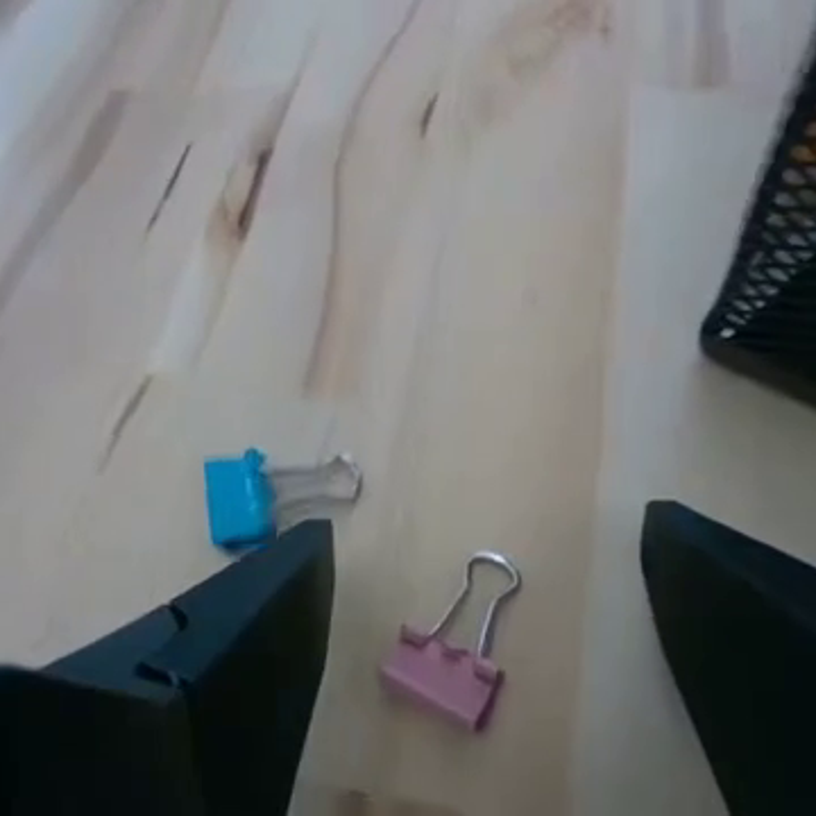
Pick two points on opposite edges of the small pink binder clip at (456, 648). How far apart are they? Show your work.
True size ≈ 2.3 cm
Endpoints: (428, 706), (503, 556)
Size in the image = √((503 − 428)² + (706 − 556)²) = 168 px
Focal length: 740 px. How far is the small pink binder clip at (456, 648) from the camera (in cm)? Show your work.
Distance = focal length × true size ÷ size in the image = 740 × 2.3 ÷ 168 = 10.1 cm
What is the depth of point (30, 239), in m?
0.148
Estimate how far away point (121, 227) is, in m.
0.146
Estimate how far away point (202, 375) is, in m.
0.127
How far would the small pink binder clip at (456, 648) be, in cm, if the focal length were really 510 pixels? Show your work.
Distance = focal length × true size ÷ size in the image = 510 × 2.3 ÷ 168 = 7.0 cm
